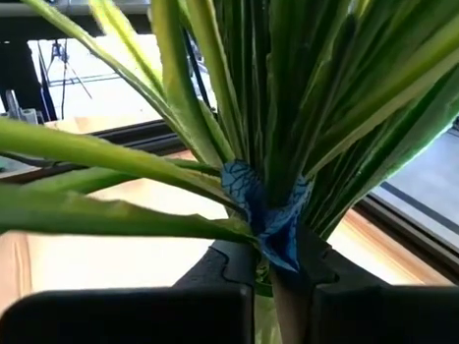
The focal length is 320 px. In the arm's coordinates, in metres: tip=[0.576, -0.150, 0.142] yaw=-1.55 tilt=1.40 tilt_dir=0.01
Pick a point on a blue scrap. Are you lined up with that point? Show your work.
Blue scrap: at (261, 208)
Going straight down, the gripper lands at: (267, 221)
Offset right in the image ≈ -0.004 m
Offset up in the image ≈ -0.011 m, ignoring height (the point only appears above the landing spot because of the viewpoint)
Image right, in the arm's axes = (cos(yaw), sin(yaw)) = (cos(-1.55), sin(-1.55)) = (0.021, -1.000)
Image up, in the arm's axes = (-sin(yaw), cos(yaw)) = (1.000, 0.021)
Move = offset right × image right + offset up × image up = -0.004 × (0.021, -1.000) + (-0.011) × (1.000, 0.021) = (-0.011, 0.004) m
Goal = tip + move = (0.576, -0.150) + (-0.011, 0.004) = (0.565, -0.146) m
Distance to move = √((-0.011)² + 0.004²) = 0.012 m
Lined up (within 0.02 m)? 0.012 < 0.02, so yes
